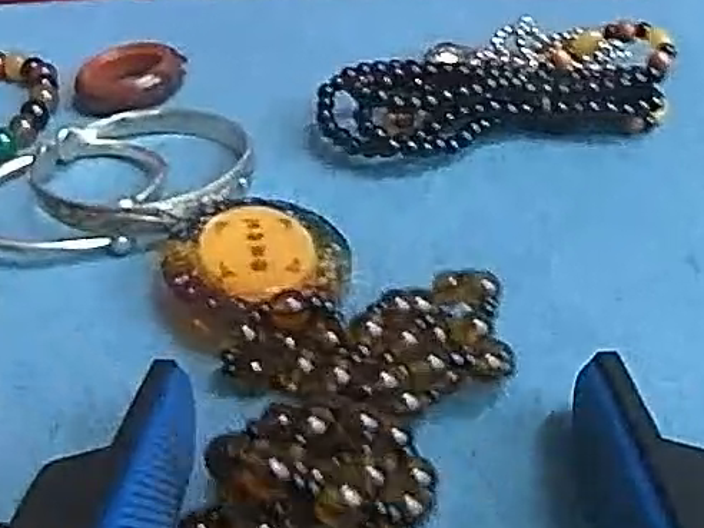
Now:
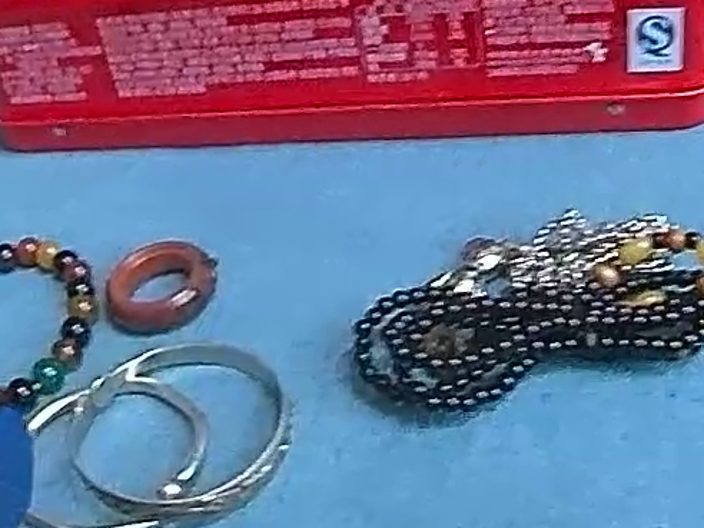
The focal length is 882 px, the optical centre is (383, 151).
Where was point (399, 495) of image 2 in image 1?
[356, 222]
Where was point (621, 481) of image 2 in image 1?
[578, 215]
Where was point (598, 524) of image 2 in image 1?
[557, 246]
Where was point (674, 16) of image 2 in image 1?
out of view
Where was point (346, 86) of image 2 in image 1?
out of view
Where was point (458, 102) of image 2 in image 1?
out of view
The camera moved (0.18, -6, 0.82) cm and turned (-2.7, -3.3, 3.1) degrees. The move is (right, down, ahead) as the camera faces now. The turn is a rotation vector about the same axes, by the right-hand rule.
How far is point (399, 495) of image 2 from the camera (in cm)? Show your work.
In image 1: (356, 222)
Lens distortion: too large to triangulate
Estimated depth: about 15.9 cm
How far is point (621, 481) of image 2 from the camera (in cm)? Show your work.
In image 1: (578, 215)
Lens distortion: too large to triangulate
Estimated depth: about 15.4 cm
